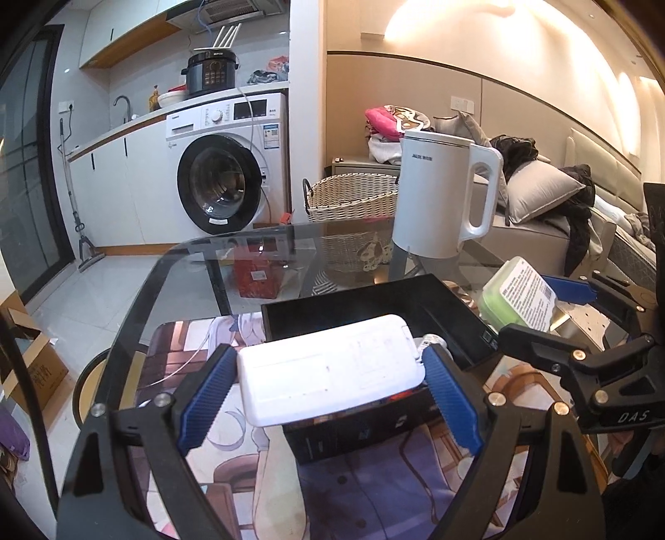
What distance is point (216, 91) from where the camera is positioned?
923mm

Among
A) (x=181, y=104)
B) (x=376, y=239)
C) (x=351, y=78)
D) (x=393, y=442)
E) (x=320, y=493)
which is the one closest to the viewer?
(x=320, y=493)

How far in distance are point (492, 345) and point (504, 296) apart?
9.8cm

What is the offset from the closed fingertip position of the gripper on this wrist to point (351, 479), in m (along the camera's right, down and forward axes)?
(0.016, 0.124, 0.023)

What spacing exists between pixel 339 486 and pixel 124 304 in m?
1.43

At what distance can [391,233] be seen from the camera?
22.88 inches

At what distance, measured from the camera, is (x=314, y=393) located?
11.1cm

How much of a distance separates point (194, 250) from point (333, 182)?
797mm

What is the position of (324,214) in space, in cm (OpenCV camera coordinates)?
(-2.4, -22.2, 88.7)

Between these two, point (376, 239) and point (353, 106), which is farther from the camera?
point (353, 106)

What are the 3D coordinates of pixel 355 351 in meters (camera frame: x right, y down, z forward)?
(0.012, 0.037, 0.122)

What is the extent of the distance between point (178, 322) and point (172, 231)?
1.32 meters

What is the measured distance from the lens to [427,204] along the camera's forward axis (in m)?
0.42

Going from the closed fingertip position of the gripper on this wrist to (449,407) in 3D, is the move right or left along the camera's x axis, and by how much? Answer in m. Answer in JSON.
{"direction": "right", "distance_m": 0.047}

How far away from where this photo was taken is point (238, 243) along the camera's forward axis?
1.740 feet

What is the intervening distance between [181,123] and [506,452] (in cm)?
139.6

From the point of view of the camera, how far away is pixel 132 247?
140.7 centimetres

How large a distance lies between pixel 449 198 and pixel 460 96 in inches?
60.28

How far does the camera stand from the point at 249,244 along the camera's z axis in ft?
1.72

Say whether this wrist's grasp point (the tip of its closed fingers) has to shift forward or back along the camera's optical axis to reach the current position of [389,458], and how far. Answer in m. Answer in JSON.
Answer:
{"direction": "forward", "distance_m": 0.038}

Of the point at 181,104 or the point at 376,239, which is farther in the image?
the point at 181,104

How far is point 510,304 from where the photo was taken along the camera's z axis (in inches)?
4.45

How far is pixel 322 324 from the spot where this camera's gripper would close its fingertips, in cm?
12.3

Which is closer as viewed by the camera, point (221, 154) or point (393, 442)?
point (393, 442)

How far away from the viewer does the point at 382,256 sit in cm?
48.2

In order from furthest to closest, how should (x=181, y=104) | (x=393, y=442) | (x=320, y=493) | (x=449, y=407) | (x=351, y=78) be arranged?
(x=351, y=78) > (x=181, y=104) > (x=393, y=442) > (x=320, y=493) > (x=449, y=407)

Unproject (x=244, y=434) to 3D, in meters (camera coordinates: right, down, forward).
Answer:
(-0.076, 0.139, 0.185)
